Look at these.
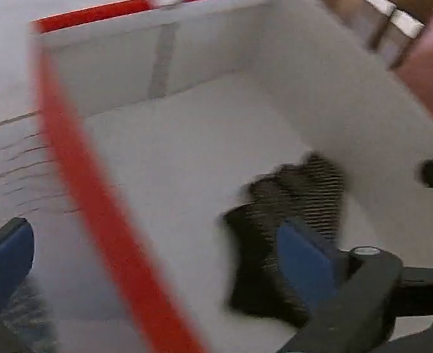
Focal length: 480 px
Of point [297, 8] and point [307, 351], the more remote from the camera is point [297, 8].
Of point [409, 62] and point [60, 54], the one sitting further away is point [409, 62].
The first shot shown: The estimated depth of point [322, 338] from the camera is 73 mm.
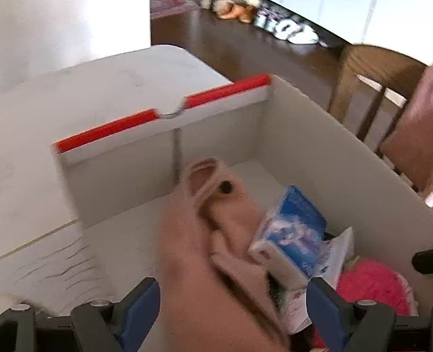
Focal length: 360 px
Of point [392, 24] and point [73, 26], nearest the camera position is point [73, 26].
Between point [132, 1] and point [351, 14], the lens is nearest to point [132, 1].
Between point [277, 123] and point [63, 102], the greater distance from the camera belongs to point [63, 102].
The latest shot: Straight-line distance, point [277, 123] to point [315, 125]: 51 mm.
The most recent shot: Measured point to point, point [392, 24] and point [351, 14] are 273 mm apart.
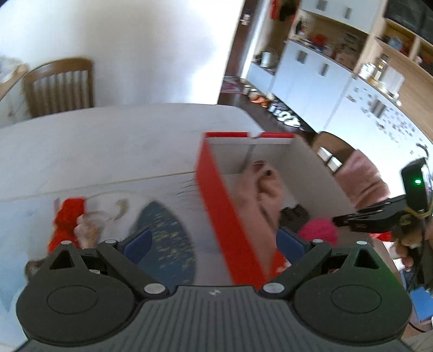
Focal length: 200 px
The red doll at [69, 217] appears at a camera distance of 236 mm.
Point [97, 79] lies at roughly 941 mm from the camera.
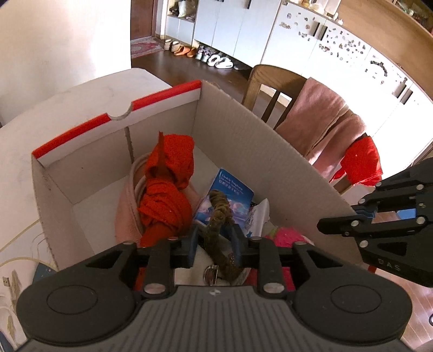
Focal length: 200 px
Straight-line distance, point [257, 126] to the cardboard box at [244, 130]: 21 mm.
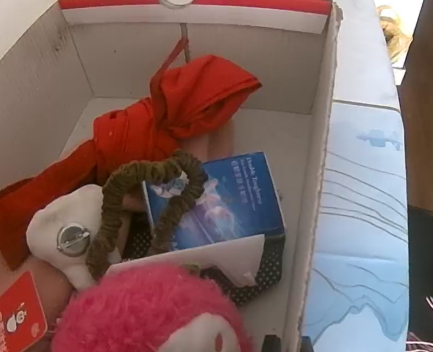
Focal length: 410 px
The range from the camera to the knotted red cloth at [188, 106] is 245 mm.
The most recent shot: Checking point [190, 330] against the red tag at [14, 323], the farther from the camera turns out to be the red tag at [14, 323].
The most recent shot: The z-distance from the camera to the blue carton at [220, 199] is 231 mm.
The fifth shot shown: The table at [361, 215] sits 266 mm from the camera.
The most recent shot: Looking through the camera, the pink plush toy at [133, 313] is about 151 mm away.
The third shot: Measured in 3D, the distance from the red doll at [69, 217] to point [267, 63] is 2943 mm.
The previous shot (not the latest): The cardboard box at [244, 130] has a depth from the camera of 216 mm.
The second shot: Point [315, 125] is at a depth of 307 mm.
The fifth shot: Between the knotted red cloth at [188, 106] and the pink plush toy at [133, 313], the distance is 134 mm.
